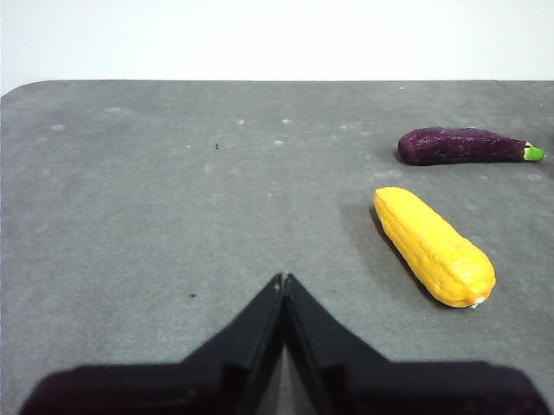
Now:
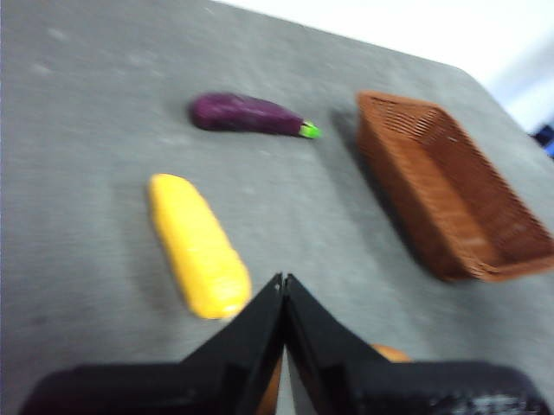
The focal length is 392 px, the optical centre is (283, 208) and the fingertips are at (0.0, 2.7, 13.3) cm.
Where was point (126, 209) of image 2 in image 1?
[354, 223]
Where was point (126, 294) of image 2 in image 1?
[366, 284]
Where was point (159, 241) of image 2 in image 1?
[390, 244]
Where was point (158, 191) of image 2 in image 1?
[382, 199]
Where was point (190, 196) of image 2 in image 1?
[413, 200]
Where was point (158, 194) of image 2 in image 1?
[383, 200]
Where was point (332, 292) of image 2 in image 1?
out of view
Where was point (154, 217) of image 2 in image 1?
[381, 223]
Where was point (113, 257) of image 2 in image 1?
[348, 257]
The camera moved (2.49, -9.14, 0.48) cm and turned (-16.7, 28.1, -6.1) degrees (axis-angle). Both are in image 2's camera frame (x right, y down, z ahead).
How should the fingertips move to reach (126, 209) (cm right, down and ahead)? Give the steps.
Match in image 1: (354, 223)
Lens distortion: small
Without the rotation = (354, 223) rotated by (16.7, -28.1, 6.1) degrees = (159, 100)
Parallax in y = 100 − 209 = -109 px
Pixels from centre = 100 − 208 = -108 px
Depth = (focal length × move down − pixels from centre × move ahead) / parallax = (392 × (-9.14) − (-108) × 0.48) / (-109) = (-3582.88 − (-51.84)) / (-109) = -3531.04 / (-109) = 32.4 cm
Right of the camera = (x − centre x) × depth / focal length = (126 − 283) × 32.4 / 392 = -13.0 cm
Down from the camera = (y − centre y) × depth / focal length = (209 − 208) × 32.4 / 392 = 0.1 cm
From the fingertips = (right, down, depth) − fingertips = (-13.0, 0.1, 32.4) − (0.0, 2.7, 13.3) = (-13.0, -2.6, 19.1) cm
If I closed now, would that point be between the fingertips? no
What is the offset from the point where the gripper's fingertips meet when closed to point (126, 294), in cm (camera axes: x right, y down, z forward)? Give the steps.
Match in image 1: (366, 284)
Lens distortion: small
Without the rotation = (366, 284) rotated by (16.7, -28.1, 6.1) degrees = (166, 165)
Parallax in y = 165 − 294 = -129 px
Pixels from centre = 165 − 208 = -43 px
Depth = (focal length × move down − pixels from centre × move ahead) / parallax = (392 × (-9.14) − (-43) × 0.48) / (-129) = (-3582.88 − (-20.64)) / (-129) = -3562.24 / (-129) = 27.6 cm
Right of the camera ≈ -10.9 cm
Down from the camera ≈ 6.1 cm
From the fingertips = (right, down, depth) − fingertips = (-10.9, 6.1, 27.6) − (0.0, 2.7, 13.3) = (-10.9, 3.4, 14.3) cm
If I closed now, would that point be between the fingertips? no
